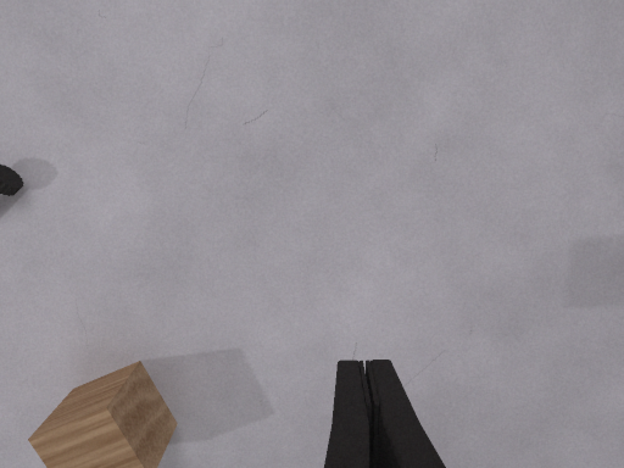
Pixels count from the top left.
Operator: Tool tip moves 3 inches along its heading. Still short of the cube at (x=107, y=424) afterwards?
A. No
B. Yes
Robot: A
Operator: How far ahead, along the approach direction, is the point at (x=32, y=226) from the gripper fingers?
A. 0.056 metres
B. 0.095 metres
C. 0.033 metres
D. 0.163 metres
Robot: A
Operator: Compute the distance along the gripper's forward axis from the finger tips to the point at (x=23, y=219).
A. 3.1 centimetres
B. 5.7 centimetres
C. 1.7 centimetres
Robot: B
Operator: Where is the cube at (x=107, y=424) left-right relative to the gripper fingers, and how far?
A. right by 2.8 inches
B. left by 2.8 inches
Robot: B
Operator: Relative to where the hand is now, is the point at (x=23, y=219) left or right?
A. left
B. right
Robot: A
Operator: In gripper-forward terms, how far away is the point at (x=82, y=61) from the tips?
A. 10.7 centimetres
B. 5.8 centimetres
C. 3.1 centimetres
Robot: B
